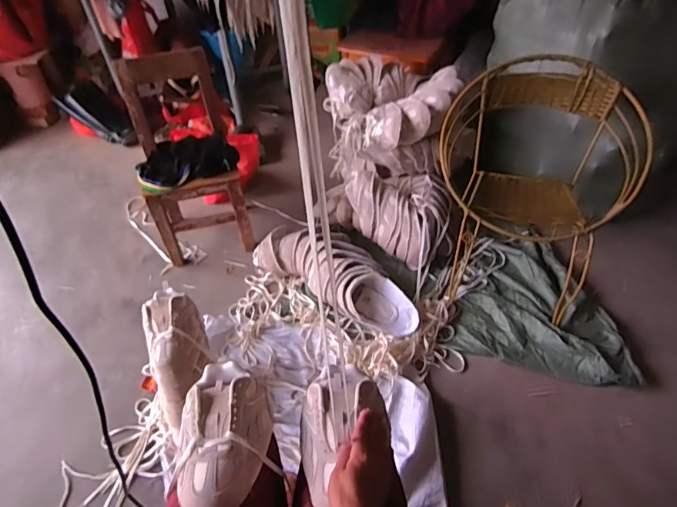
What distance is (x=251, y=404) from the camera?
70.4 cm

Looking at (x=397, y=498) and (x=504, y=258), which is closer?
(x=397, y=498)

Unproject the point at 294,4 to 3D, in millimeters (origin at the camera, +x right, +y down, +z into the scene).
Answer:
(-25, -138, 254)

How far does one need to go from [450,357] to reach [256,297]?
0.68m

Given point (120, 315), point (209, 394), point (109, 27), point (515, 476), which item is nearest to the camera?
point (209, 394)

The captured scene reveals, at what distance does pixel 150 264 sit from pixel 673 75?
200.9cm

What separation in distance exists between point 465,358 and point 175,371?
847mm

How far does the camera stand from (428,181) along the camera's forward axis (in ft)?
5.96

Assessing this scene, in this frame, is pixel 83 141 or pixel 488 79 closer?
pixel 488 79

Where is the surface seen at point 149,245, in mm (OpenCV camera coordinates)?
(-761, -27, 1787)

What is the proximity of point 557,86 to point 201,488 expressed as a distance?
5.065ft

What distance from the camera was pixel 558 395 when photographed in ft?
4.20

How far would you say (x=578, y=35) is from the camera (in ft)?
5.34

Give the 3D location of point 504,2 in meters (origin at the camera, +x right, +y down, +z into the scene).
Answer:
(0.676, -1.023, 1.891)

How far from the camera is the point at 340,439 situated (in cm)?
65.6

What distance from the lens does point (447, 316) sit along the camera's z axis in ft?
4.80

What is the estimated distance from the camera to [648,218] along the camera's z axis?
6.908 feet

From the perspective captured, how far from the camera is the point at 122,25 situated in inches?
94.01

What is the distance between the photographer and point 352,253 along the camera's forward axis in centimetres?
151.7

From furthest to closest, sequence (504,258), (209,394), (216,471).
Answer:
(504,258) > (209,394) > (216,471)

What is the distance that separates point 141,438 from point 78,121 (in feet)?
6.54

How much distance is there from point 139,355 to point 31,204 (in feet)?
3.66

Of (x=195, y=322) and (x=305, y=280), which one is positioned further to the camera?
(x=305, y=280)
